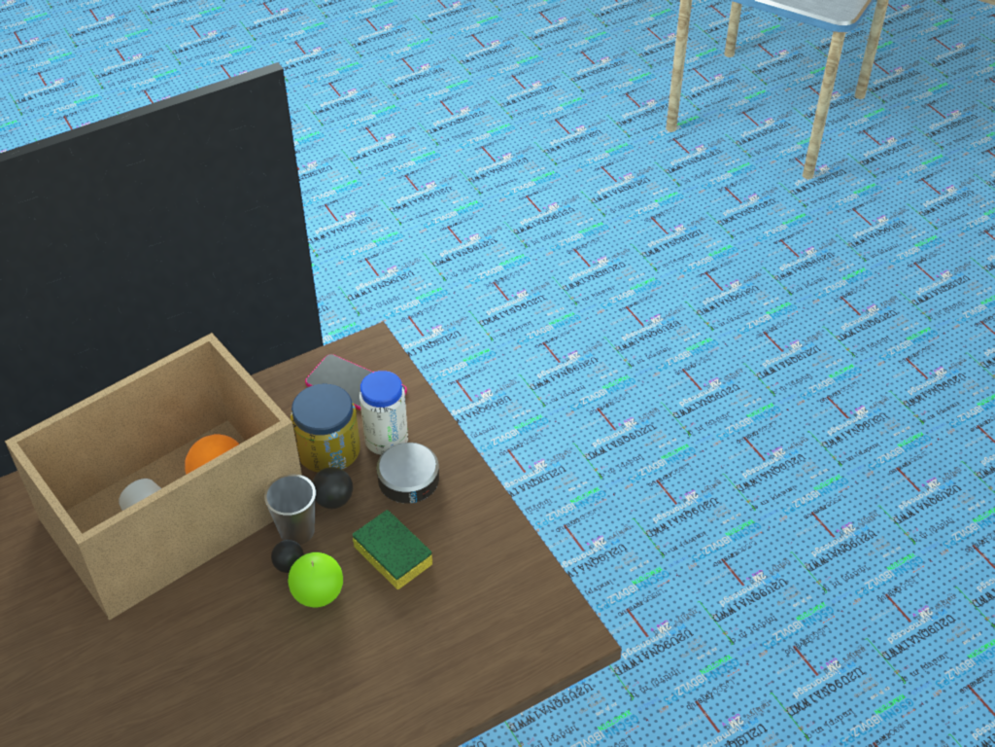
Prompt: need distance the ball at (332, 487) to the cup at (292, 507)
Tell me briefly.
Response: Straight-line distance, the ball at (332, 487) to the cup at (292, 507): 0.06 metres.

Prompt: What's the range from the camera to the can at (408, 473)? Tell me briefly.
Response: The camera is separated from the can at (408, 473) by 1.83 metres.

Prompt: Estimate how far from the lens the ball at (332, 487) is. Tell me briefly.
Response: The ball at (332, 487) lies at roughly 1.79 metres from the camera.

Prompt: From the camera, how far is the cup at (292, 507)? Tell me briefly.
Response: From the viewpoint of this photo, the cup at (292, 507) is 1.80 metres away.

